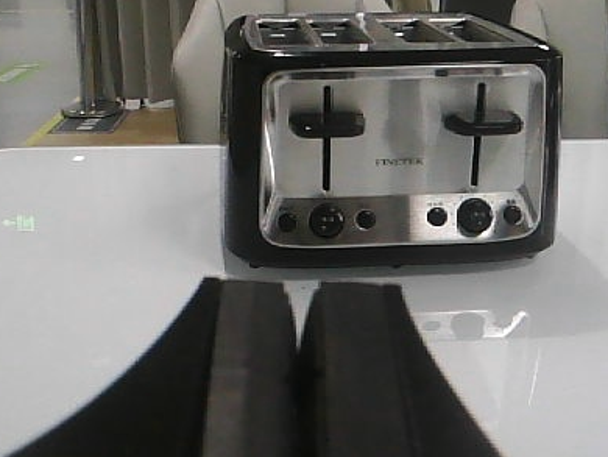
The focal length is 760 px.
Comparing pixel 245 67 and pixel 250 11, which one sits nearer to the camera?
pixel 245 67

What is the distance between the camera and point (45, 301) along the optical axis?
570mm

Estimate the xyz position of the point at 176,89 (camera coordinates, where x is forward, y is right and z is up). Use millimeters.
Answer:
(1441, -243, 265)

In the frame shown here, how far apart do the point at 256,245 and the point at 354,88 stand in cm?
14.2

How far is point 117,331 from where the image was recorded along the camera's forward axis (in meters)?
0.530

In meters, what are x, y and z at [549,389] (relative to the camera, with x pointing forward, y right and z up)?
(0.471, 0.147, -0.095)

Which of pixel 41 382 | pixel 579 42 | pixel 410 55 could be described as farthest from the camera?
pixel 579 42

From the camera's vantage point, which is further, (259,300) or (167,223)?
(167,223)

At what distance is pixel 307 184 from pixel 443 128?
111mm

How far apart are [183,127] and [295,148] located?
3.061ft

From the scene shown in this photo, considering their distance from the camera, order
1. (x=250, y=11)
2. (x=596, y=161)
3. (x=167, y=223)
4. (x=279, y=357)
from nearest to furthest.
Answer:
1. (x=279, y=357)
2. (x=167, y=223)
3. (x=596, y=161)
4. (x=250, y=11)

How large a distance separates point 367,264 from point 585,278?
0.172 metres

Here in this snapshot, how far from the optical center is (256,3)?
1.544m

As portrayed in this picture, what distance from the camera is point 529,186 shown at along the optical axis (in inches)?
23.56

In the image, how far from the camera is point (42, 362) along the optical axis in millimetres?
495

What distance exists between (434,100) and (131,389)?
1.657 ft

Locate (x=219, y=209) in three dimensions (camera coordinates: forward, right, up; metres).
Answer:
(0.741, -0.082, 0.018)

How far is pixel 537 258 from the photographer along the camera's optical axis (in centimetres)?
64.2

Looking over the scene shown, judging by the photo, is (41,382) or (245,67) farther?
(245,67)

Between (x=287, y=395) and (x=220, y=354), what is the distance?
0.035 feet

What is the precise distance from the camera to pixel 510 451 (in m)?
0.419

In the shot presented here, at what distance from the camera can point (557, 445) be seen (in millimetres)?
422

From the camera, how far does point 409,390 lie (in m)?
0.091
